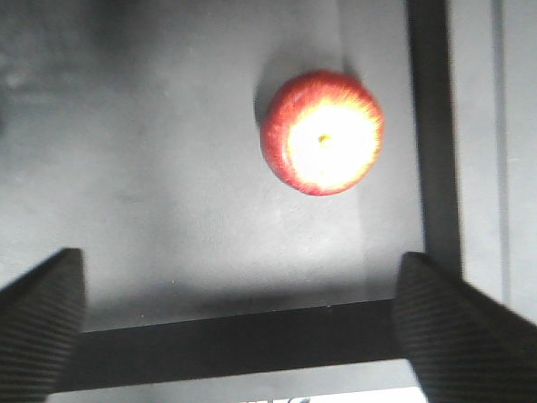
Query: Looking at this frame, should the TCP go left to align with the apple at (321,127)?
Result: Nope
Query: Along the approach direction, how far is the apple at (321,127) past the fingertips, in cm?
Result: Around 14.3 cm
